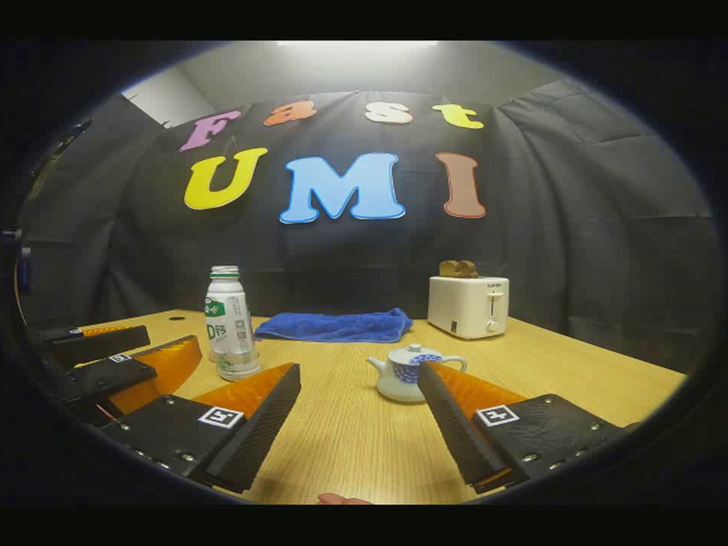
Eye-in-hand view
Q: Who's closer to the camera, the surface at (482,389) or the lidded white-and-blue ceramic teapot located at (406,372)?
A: the surface at (482,389)
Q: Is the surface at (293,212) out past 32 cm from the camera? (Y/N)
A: Y
